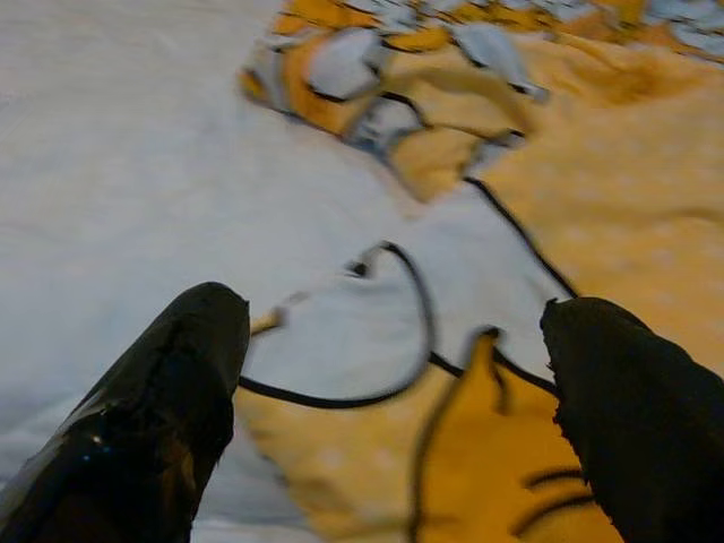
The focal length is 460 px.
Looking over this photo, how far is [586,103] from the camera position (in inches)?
16.58

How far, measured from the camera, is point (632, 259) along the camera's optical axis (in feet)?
0.872

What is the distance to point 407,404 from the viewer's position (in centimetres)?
24.2

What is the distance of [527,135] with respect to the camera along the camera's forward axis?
1.189ft

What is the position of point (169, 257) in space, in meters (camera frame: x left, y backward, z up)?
(0.138, -0.330, 0.007)

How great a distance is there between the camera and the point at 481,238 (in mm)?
282

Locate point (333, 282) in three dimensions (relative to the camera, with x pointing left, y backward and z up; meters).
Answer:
(0.016, -0.279, -0.009)

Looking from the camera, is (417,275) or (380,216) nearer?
(417,275)

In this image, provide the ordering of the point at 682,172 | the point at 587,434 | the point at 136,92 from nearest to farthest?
the point at 587,434 < the point at 682,172 < the point at 136,92

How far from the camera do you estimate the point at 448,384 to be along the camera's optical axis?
0.247m

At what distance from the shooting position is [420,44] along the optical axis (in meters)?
0.381

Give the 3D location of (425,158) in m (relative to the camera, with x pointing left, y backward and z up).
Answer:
(-0.051, -0.357, 0.084)

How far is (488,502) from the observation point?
0.718ft

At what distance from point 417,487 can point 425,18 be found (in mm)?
610

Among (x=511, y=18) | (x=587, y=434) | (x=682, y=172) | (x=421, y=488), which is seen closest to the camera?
(x=587, y=434)

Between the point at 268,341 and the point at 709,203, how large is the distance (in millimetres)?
282

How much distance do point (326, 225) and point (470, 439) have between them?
0.619 feet

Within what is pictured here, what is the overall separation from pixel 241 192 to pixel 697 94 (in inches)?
14.29

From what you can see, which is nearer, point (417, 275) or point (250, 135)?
point (417, 275)

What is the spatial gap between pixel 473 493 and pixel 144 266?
25.7 cm

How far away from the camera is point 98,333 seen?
0.966 ft

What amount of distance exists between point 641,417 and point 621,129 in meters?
0.315

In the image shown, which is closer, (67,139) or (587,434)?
(587,434)
